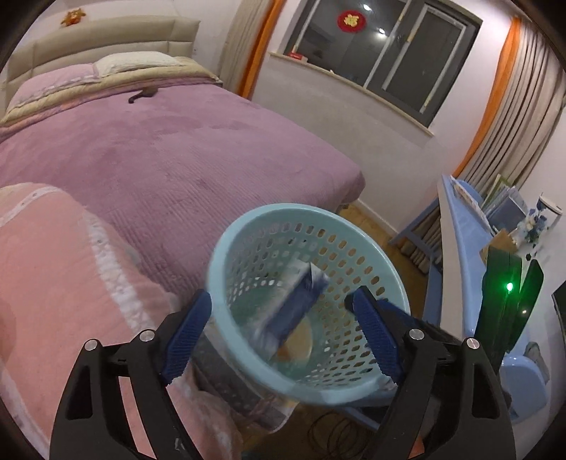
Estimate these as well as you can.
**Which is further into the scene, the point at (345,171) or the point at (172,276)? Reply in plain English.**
The point at (345,171) is further away.

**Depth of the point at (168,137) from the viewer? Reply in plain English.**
It's 24.9 inches away.

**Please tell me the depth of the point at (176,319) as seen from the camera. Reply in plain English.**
Depth: 3.1 inches.

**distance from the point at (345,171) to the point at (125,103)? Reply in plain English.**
About 46.6 inches.

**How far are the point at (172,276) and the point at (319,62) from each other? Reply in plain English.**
Approximately 80.4 inches.

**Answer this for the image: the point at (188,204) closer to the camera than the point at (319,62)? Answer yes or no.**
yes

